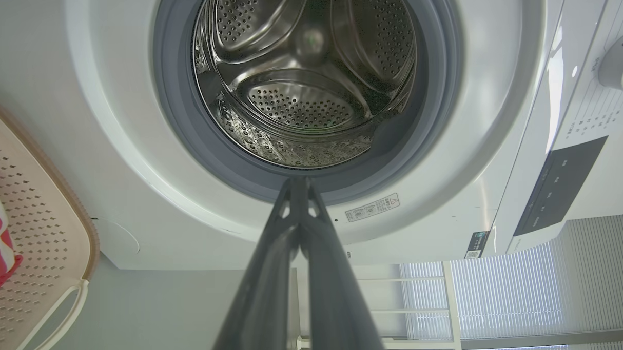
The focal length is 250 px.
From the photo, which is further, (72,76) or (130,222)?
(130,222)

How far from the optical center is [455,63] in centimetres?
25.8

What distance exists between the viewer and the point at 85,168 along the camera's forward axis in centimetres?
34.3

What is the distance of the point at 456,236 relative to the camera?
0.383m

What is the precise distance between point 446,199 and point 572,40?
0.211m

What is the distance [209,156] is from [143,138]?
9.1 cm

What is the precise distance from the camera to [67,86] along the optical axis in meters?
0.270

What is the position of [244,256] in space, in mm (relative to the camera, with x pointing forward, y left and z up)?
(444, 120, -146)

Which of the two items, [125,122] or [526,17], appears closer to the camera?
[526,17]

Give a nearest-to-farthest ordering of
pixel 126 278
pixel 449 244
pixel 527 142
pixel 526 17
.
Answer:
1. pixel 526 17
2. pixel 527 142
3. pixel 449 244
4. pixel 126 278

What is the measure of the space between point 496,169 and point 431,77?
148mm

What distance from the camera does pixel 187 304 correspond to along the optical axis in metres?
0.755

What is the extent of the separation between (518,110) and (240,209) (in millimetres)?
383

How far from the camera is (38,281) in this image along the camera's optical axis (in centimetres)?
32.8

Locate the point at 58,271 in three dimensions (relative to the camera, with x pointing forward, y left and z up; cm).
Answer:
(33.7, 36.7, -14.1)

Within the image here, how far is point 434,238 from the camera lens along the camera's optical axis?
15.25 inches

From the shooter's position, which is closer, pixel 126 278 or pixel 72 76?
pixel 72 76

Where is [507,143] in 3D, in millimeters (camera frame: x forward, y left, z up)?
(290, -227, 37)

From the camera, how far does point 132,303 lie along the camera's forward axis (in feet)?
1.869

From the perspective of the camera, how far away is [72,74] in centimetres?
26.1

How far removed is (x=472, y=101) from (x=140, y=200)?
46.9 centimetres

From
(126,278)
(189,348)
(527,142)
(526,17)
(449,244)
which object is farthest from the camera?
(189,348)

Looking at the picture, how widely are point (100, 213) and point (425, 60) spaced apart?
52.6cm
